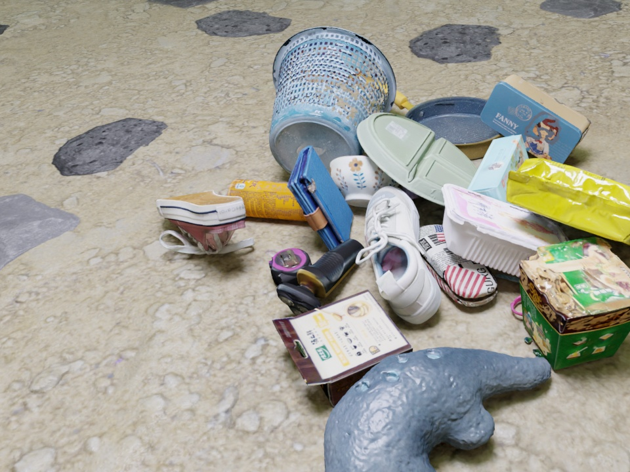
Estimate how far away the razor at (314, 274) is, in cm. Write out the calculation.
Opposite edges: (285, 303), (363, 246)
True size across the view ~ 12.7 cm
Size in the image = sqrt((363 - 285)**2 + (303 - 246)**2) = 97 px
Focal length ~ 600 px
Depth = focal length * true size / size in the image = 600 * 12.7 / 97 = 78.6 cm
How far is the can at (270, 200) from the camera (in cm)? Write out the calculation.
Opposite edges: (227, 194), (296, 200)
True size across the view ~ 10.8 cm
Size in the image = sqrt((296 - 227)**2 + (200 - 194)**2) = 69 px
Depth = focal length * true size / size in the image = 600 * 10.8 / 69 = 93.9 cm
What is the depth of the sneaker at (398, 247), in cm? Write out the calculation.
Opposite edges: (380, 188), (420, 324)
True size across the view ~ 18.7 cm
Size in the image = sqrt((420 - 380)**2 + (324 - 188)**2) = 142 px
Depth = focal length * true size / size in the image = 600 * 18.7 / 142 = 79.0 cm
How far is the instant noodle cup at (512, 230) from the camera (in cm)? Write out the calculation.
Opposite edges: (442, 194), (566, 239)
True size across the view ~ 17.2 cm
Size in the image = sqrt((566 - 442)**2 + (239 - 194)**2) = 132 px
Depth = focal length * true size / size in the image = 600 * 17.2 / 132 = 78.2 cm
